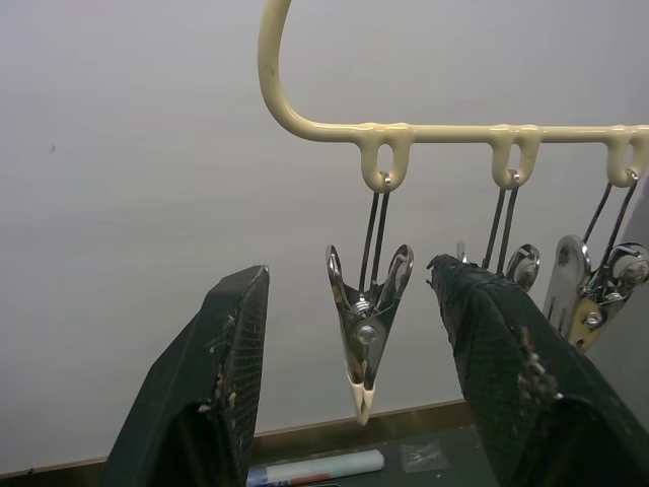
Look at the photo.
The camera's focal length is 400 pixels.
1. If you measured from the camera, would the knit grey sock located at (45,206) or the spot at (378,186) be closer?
Knit grey sock not visible
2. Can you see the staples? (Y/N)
N
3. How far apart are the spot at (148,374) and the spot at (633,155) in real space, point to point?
22.7 cm
